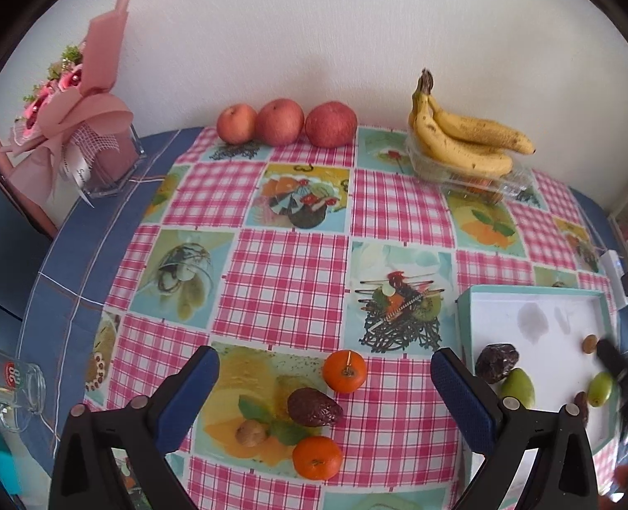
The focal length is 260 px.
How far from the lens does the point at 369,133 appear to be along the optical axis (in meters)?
0.383

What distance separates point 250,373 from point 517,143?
435 mm

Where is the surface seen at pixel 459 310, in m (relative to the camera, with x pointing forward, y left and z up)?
(0.216, -0.143, -0.053)

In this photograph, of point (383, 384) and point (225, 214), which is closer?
point (383, 384)

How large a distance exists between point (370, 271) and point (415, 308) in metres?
0.058

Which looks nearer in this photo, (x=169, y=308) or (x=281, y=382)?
(x=281, y=382)

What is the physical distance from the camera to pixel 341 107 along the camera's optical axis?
322 mm

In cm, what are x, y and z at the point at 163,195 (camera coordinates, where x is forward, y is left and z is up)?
(32.0, 21.9, 9.0)

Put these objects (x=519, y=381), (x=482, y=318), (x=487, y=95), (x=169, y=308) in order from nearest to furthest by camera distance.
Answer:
(x=519, y=381), (x=482, y=318), (x=169, y=308), (x=487, y=95)

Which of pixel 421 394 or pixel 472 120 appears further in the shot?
pixel 472 120

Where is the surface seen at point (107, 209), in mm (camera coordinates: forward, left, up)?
(326, 354, 86)

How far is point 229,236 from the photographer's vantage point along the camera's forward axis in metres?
0.276

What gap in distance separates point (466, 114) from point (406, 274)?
32.3cm

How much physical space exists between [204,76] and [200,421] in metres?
0.508

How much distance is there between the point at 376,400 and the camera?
0.605ft

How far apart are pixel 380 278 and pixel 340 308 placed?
2.02 inches

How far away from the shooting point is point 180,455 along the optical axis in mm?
155

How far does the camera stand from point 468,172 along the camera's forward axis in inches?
10.07

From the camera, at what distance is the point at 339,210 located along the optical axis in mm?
286

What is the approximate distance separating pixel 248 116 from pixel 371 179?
21.3 cm

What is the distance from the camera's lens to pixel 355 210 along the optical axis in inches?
11.24

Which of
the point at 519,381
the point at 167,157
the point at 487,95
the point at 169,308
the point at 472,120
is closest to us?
the point at 519,381

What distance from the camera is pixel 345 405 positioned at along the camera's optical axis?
0.605 feet
